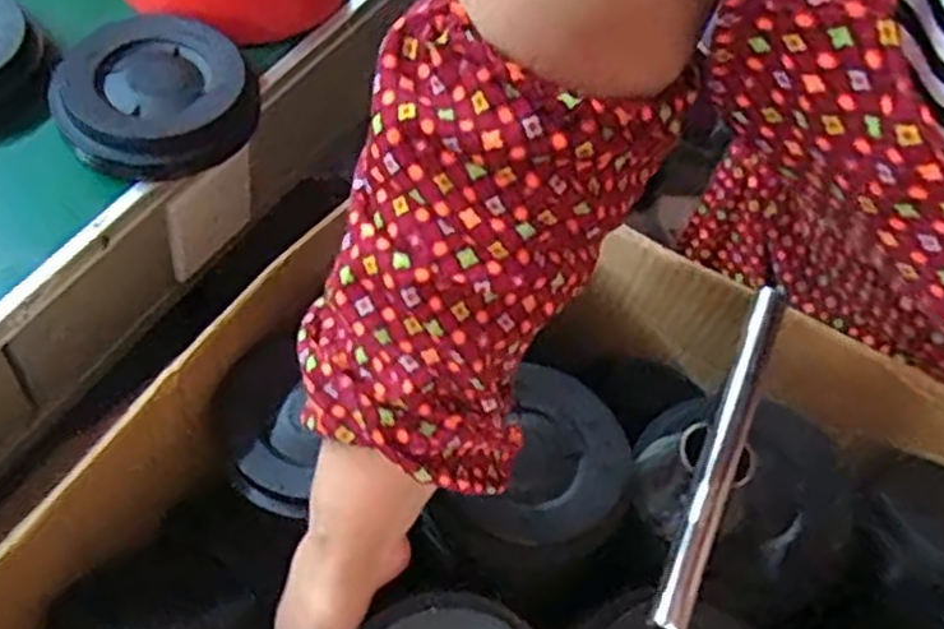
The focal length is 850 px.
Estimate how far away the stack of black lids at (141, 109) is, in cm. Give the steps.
Edge pixels: (47, 98), (259, 98)
Actual span ≈ 12.9 cm
Span in pixels = 259 - 47 = 212 px
Depth = focal length × actual span / span in pixels = 850 × 12.9 / 212 = 51.7 cm
